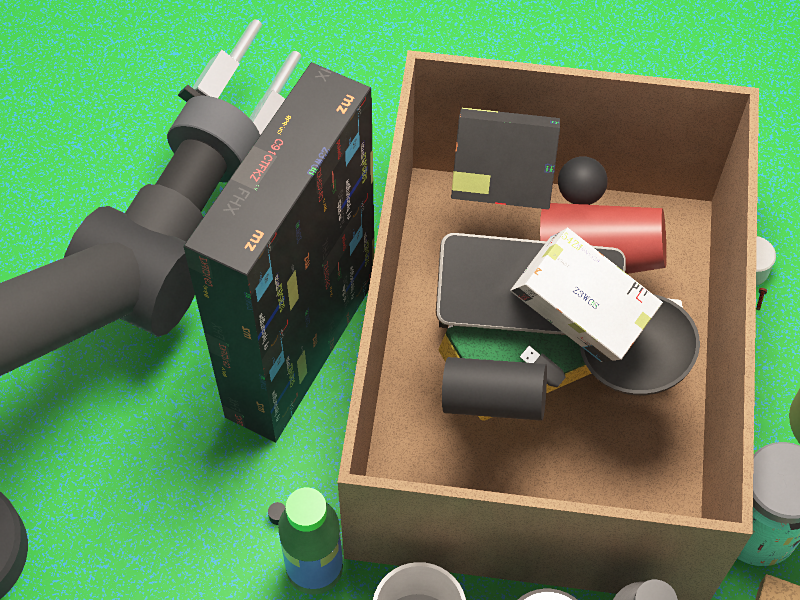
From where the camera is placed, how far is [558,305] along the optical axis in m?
1.105

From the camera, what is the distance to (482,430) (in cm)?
126.0

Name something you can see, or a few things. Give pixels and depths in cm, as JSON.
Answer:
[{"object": "ball", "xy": [582, 180], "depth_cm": 124.0}, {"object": "cylinder", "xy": [494, 388], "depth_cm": 110.4}]

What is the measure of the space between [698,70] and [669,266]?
23.4 cm

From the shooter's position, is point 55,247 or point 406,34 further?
point 406,34

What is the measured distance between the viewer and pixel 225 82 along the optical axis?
130.4 centimetres

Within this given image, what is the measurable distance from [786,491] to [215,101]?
1.907ft

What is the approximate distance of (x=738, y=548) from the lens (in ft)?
3.504

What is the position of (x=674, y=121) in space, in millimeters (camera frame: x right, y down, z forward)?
(241, -157, 1275)

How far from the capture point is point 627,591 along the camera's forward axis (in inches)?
42.51

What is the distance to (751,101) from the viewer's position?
1.225 metres

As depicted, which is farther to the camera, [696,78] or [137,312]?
[696,78]

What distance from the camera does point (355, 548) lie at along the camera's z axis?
118.0 centimetres

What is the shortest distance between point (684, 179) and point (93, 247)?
544 millimetres

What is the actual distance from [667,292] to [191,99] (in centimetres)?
46.3

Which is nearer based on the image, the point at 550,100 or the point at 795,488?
the point at 795,488

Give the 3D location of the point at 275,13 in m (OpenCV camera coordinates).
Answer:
(-0.127, -0.293, 1.486)

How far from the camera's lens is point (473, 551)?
1149mm
